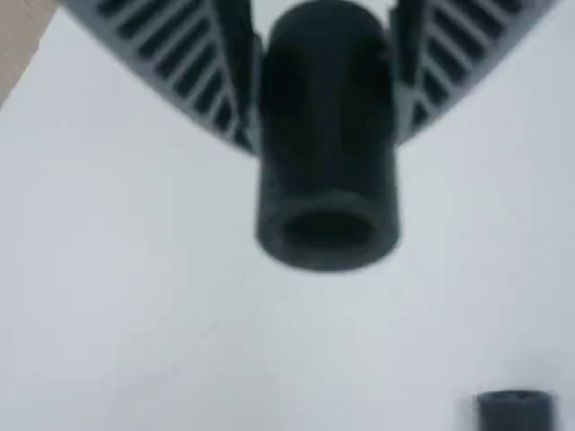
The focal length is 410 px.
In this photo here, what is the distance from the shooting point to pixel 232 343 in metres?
0.227

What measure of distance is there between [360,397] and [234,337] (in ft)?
0.290

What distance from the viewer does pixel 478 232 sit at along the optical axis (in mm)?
287

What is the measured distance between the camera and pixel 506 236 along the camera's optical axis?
0.967 feet

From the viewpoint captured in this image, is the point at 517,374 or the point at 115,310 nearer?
the point at 115,310

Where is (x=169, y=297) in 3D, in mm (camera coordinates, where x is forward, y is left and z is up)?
(218, 60, -47)

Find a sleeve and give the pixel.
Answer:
[328, 189]

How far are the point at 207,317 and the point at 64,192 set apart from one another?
0.319 ft

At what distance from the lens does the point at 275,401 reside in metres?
0.232

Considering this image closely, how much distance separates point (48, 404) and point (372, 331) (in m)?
0.179

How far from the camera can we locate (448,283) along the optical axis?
27.6 cm

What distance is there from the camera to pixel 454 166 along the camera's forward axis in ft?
0.933

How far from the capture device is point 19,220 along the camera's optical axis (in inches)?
7.75

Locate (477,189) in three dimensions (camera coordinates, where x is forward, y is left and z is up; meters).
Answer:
(0.290, -0.138, 0.014)

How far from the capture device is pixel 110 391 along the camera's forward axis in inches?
8.10

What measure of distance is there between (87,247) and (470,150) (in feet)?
0.830
